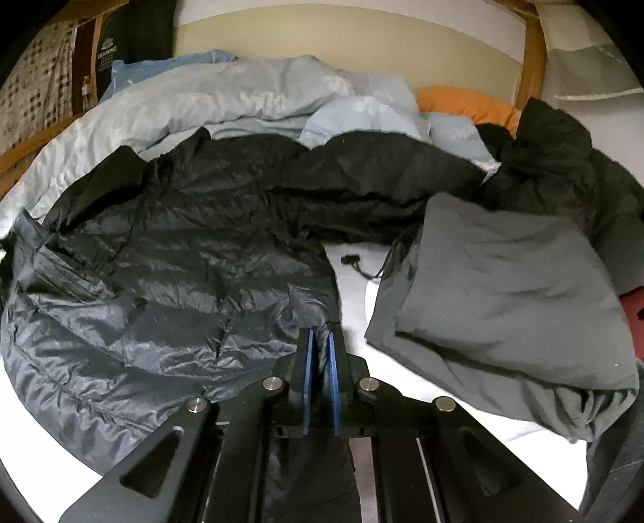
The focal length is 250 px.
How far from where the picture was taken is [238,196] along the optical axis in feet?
0.99

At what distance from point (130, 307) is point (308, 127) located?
46.8 centimetres

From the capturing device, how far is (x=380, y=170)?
282mm

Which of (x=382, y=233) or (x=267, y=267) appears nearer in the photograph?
(x=267, y=267)

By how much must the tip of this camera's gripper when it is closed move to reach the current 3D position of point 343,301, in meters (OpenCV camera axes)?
(0.020, -0.007, 0.107)

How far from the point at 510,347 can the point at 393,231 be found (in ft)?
0.67

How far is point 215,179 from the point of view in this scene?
0.34 metres

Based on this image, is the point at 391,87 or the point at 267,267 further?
the point at 391,87

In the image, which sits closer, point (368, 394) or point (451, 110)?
point (368, 394)

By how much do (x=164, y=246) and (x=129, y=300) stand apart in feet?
0.28

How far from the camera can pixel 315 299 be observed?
19.9 cm

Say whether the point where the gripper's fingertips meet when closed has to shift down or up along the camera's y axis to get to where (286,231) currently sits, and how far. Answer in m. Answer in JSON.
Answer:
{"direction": "up", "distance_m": 0.081}

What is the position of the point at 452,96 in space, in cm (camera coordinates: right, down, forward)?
(42.3, -56.6, 57.1)

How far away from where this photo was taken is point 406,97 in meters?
0.50

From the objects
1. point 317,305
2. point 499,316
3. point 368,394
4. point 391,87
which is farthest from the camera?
point 391,87

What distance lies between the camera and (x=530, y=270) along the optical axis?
152mm

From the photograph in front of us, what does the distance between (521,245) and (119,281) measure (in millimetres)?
402

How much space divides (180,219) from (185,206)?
0.03m

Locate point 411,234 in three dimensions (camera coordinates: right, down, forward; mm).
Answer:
(101, -42, 266)

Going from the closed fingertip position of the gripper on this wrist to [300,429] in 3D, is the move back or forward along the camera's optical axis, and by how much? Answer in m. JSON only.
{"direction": "back", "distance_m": 0.066}

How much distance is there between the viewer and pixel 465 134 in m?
0.50

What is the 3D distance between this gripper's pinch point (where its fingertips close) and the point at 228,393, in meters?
0.08

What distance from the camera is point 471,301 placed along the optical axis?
0.15 m

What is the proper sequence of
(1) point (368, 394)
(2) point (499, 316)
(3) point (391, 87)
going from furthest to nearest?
(3) point (391, 87) → (2) point (499, 316) → (1) point (368, 394)

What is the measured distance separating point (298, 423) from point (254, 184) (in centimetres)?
30.2

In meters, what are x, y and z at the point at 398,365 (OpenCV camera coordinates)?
(0.062, 0.076, 0.183)

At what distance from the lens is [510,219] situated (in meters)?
0.20
